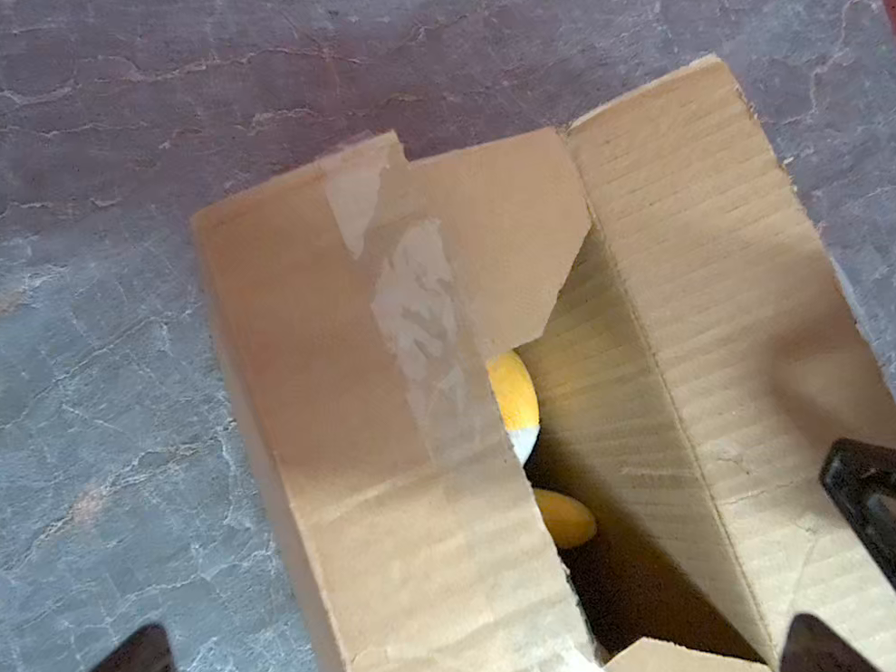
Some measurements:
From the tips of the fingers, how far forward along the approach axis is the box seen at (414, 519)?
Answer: It's 6.8 centimeters.
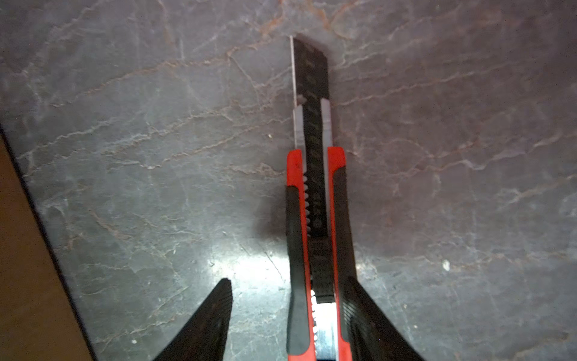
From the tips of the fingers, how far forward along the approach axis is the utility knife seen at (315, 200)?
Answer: It's 2.6 centimeters.
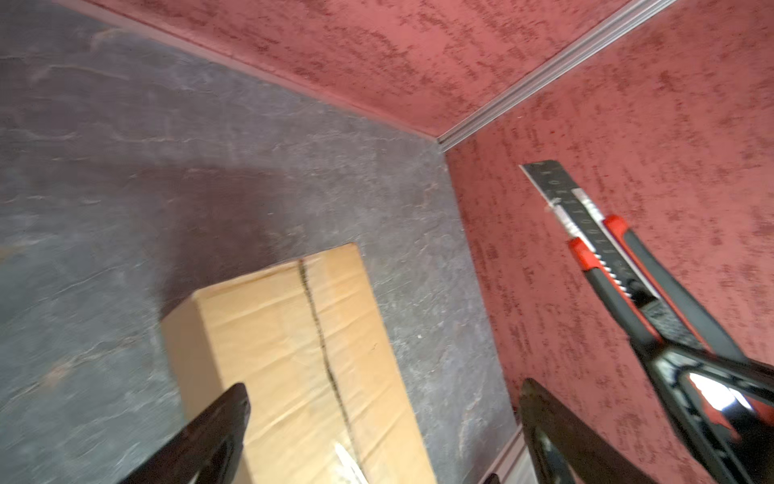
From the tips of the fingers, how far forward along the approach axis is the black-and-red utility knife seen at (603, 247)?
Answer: It's 7.3 centimeters.
